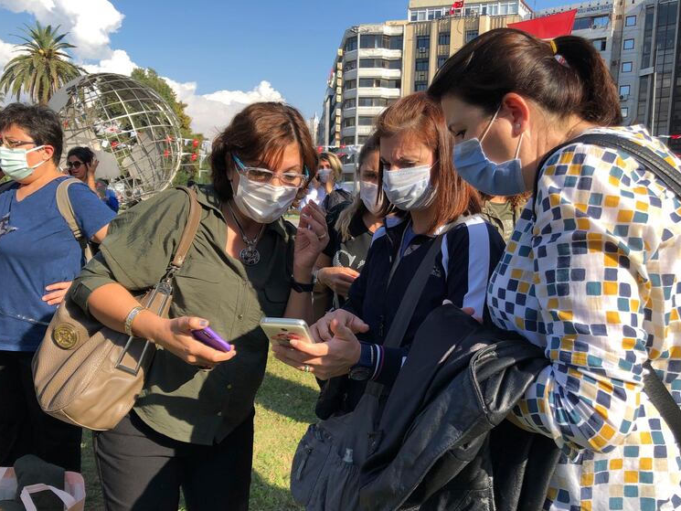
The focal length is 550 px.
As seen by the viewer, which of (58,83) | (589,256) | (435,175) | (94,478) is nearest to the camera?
(589,256)

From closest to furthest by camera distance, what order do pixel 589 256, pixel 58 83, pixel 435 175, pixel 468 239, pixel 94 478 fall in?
pixel 589 256
pixel 468 239
pixel 435 175
pixel 94 478
pixel 58 83

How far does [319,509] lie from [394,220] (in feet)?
3.58

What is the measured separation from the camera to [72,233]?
3.11 meters

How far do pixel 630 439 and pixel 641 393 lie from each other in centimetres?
12

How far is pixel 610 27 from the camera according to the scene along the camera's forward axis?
56388 mm

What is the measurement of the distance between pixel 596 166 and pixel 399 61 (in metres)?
76.5

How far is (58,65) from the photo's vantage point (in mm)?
37761

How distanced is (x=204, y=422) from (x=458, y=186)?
4.14 ft

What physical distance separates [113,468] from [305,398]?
354 cm

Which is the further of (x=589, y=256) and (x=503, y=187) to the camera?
(x=503, y=187)

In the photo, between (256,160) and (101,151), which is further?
(101,151)

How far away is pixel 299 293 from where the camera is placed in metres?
2.26

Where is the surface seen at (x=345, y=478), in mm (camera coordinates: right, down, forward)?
(15, 611, 1516)

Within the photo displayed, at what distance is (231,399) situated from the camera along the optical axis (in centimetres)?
207

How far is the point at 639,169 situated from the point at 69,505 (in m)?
2.27

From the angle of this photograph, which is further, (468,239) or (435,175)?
(435,175)

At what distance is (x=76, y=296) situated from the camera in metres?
1.93

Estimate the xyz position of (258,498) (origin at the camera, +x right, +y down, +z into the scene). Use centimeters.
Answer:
(-54, 160, 362)

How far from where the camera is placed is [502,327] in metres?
1.25

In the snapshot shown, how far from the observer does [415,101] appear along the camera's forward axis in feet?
6.75

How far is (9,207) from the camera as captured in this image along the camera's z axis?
313 cm

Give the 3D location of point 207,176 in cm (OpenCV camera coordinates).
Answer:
(-59, -35, 245)
